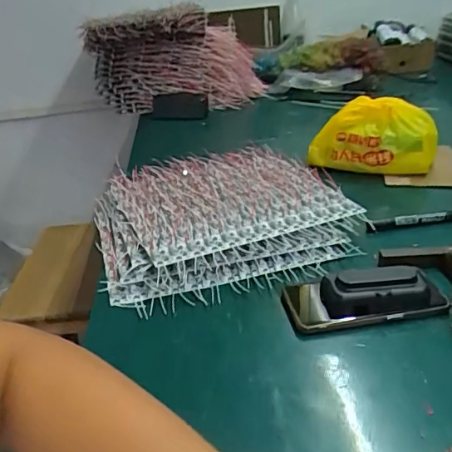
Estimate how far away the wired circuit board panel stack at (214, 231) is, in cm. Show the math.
Endpoints: (104, 267), (365, 208)
Physical size ≈ 38.5 cm
Size in the image = √((365 − 104)² + (267 − 208)²) = 268 px
Focal length ≈ 480 px
Distance from the camera = focal length × physical size / size in the image = 480 × 38.5 / 268 = 69.0 cm
